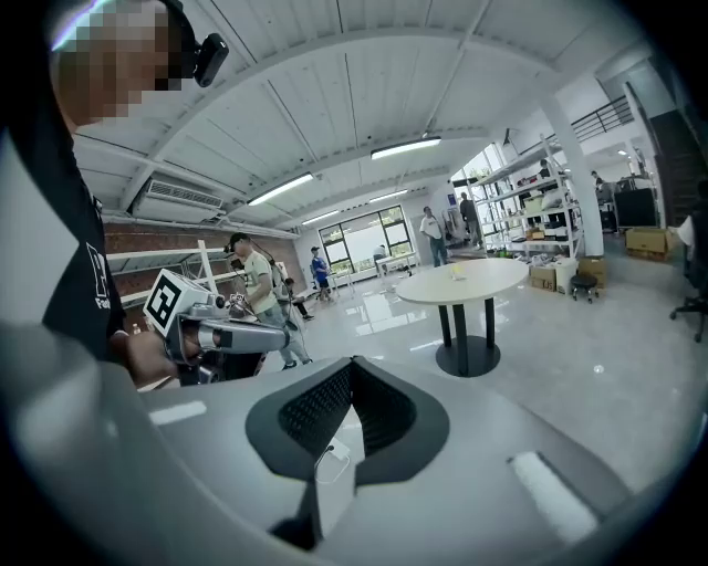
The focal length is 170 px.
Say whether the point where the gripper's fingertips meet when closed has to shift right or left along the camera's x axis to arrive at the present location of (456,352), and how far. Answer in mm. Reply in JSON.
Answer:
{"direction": "right", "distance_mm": 955}

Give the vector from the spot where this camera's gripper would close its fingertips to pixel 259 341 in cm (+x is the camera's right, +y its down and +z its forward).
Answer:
(-11.9, 3.1, 9.0)

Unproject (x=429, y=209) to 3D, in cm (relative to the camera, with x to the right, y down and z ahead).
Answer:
(207.6, -189.8, 423.3)

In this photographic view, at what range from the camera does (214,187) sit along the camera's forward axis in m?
2.065

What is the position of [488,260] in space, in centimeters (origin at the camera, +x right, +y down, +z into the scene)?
(124.6, -16.4, 131.9)

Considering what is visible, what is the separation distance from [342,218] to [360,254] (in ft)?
4.423

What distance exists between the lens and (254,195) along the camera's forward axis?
2729mm

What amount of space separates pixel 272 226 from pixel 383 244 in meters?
3.593

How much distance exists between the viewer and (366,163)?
3.099 m

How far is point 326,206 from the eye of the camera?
4.531 meters

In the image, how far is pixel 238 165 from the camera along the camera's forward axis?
1891 mm

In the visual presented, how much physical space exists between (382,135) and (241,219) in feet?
12.408

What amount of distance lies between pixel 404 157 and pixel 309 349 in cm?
425.0

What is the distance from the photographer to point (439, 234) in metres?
4.171

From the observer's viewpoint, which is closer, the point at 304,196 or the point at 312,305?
the point at 304,196

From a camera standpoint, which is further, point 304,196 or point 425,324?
point 304,196

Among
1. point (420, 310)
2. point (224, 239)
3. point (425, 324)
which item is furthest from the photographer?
point (224, 239)

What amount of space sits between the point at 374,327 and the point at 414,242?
407.0cm

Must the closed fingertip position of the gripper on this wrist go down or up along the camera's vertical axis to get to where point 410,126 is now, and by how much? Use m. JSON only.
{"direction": "up", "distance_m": 2.548}

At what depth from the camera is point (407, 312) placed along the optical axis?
2.653 metres

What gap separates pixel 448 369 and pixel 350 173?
3897 millimetres

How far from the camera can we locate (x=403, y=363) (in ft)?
5.003

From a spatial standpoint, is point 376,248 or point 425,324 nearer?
point 425,324

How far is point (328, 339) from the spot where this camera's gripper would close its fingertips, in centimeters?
264.9

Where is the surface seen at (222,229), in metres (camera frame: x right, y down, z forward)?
(-2.768, -1.019, 2.916)

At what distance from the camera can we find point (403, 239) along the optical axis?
18.100 ft

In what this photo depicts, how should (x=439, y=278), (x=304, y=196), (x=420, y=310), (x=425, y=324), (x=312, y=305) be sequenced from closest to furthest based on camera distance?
(x=439, y=278) → (x=425, y=324) → (x=420, y=310) → (x=304, y=196) → (x=312, y=305)
